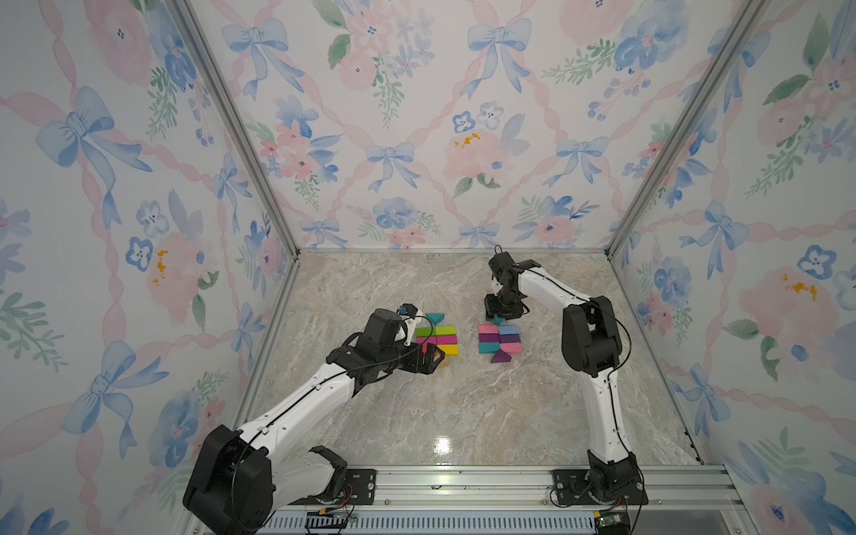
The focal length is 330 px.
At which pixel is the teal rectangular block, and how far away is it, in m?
(484, 347), 0.987 m
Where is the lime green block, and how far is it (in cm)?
(442, 330), 101.1 cm
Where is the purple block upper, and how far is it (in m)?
(484, 337), 0.998 m
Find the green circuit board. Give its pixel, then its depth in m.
(615, 520), 0.744 m
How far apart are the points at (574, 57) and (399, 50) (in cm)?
41.7
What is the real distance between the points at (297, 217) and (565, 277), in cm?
95.4
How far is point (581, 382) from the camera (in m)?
0.651
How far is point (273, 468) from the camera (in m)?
0.420
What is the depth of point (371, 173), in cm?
103.1
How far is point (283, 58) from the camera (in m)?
0.792
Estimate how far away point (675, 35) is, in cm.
75.4
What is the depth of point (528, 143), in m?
0.955
